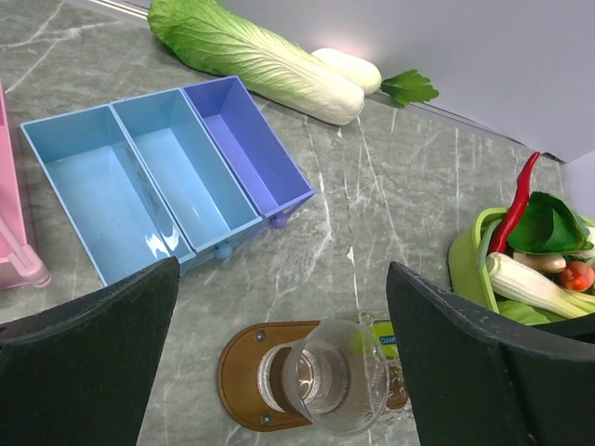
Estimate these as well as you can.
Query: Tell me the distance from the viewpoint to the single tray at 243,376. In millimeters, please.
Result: About 347 mm
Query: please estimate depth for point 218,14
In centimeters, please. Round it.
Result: About 44 cm
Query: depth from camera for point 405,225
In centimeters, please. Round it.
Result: About 55 cm
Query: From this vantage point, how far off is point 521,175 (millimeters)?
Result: About 555 mm
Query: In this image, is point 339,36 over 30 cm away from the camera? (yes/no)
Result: Yes
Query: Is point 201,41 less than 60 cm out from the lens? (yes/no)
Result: Yes
